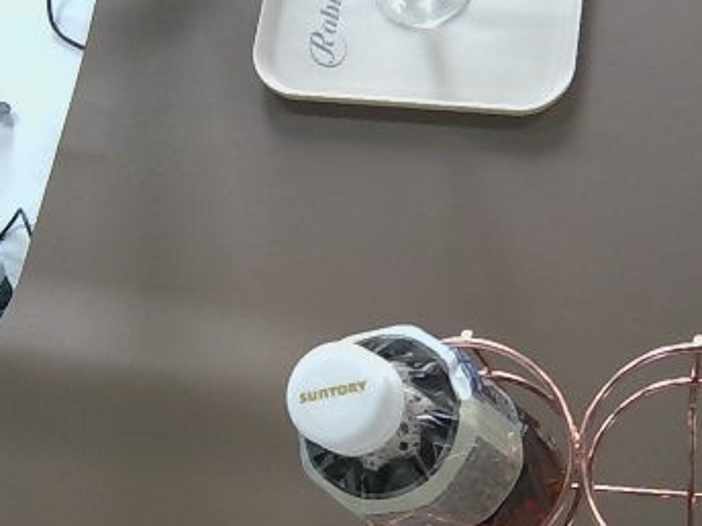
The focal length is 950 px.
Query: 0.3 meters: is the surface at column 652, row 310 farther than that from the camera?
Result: yes
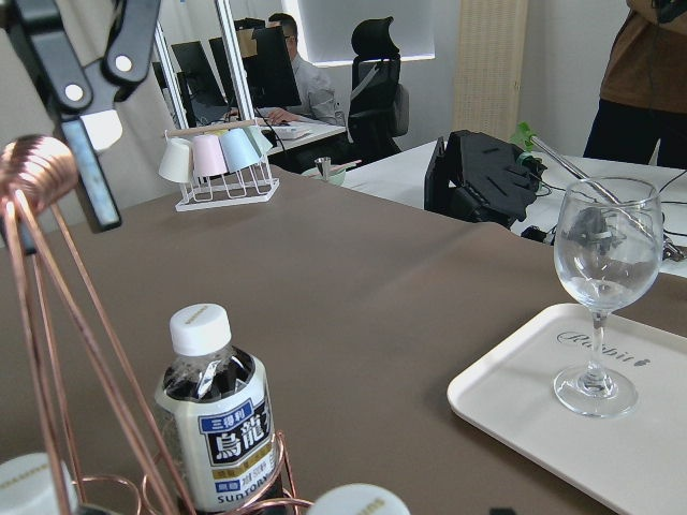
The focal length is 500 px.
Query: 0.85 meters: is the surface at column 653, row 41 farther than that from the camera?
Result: yes
